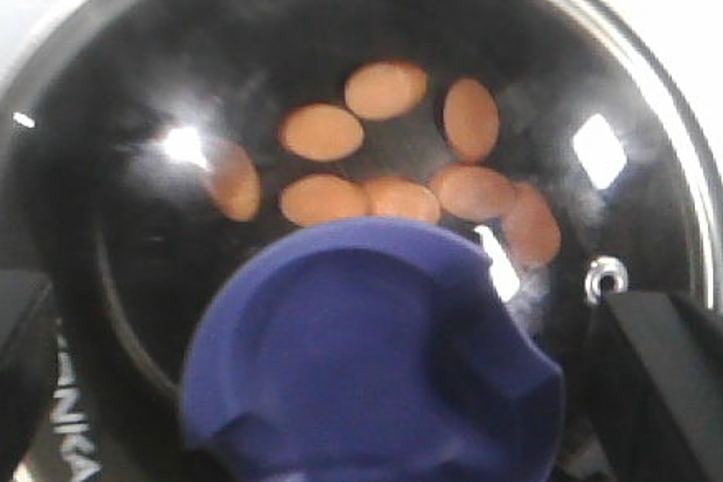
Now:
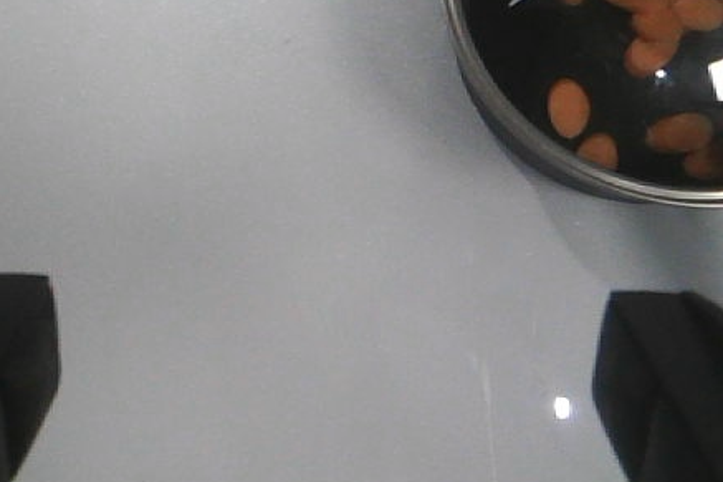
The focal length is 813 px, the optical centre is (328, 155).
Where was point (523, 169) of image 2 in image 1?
hidden
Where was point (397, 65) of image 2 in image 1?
hidden
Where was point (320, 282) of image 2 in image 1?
out of view
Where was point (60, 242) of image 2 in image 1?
out of view
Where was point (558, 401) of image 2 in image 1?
out of view
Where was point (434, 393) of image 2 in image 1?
out of view
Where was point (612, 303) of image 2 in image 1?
on the gripper
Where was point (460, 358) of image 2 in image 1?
out of view
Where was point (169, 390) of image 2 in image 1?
out of view
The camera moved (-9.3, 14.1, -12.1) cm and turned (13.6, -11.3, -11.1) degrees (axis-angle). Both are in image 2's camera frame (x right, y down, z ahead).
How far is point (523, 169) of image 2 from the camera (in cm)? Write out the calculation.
Match in image 1: hidden, so can't triangulate
Depth by eye ≈ 36.5 cm
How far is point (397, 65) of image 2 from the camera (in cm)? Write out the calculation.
Match in image 1: hidden, so can't triangulate
Depth by eye ≈ 37.7 cm
